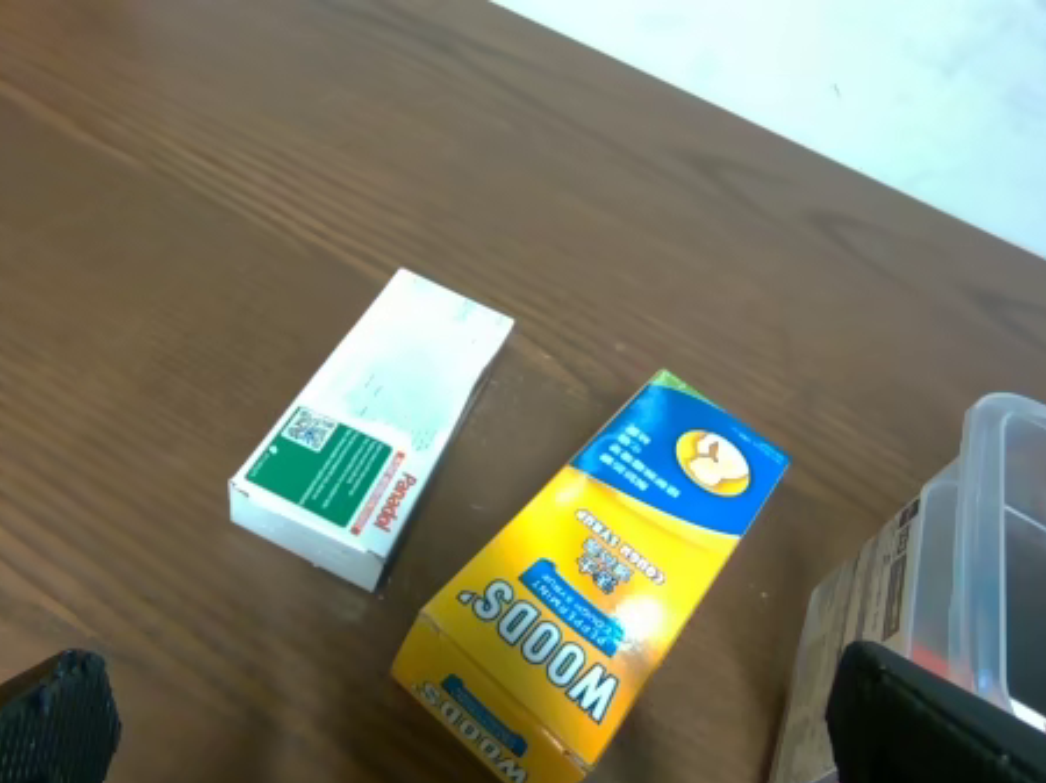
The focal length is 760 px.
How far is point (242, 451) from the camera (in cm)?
25.8
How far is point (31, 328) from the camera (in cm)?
26.7
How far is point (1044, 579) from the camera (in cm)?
23.9
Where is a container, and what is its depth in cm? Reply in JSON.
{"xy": [989, 568], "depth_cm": 17.3}
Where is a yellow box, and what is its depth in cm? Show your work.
Pixel: (545, 635)
Edge pixels: (525, 506), (671, 644)
Size in pixels = √((671 − 525)² + (644 − 506)²) = 201 px
Real size ≈ 5.5 cm
Distance from the camera = focal length × real size ÷ size in pixels = 760 × 5.5 ÷ 201 = 20.8 cm
